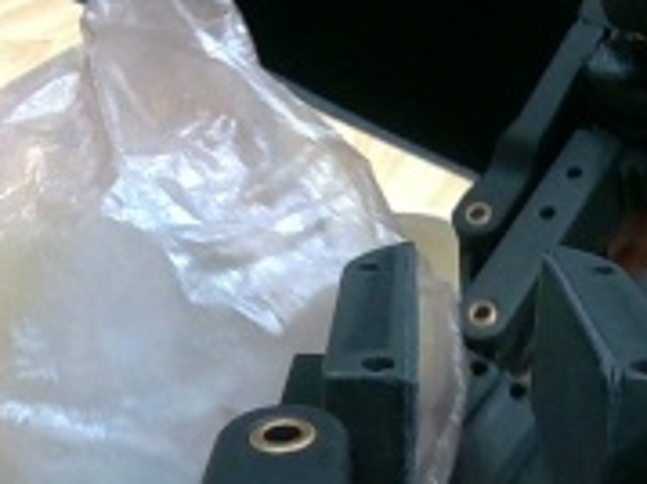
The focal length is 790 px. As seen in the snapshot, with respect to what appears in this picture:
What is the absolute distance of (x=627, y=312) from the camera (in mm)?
89

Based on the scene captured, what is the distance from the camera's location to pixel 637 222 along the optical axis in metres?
0.175

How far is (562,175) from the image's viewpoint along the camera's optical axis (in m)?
0.167

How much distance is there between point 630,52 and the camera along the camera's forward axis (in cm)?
17.0

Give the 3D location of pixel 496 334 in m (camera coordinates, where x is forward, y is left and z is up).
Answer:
(0.150, -0.034, -0.018)

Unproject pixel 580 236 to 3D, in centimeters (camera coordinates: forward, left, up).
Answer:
(16.5, -5.6, 0.1)

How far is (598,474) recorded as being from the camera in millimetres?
77

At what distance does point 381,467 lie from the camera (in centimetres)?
7.6

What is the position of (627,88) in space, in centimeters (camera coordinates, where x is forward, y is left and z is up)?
(16.4, -6.5, 3.3)

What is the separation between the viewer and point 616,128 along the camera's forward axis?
17.1 centimetres

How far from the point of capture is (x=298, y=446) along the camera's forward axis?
69 mm

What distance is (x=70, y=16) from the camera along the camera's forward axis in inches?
22.44
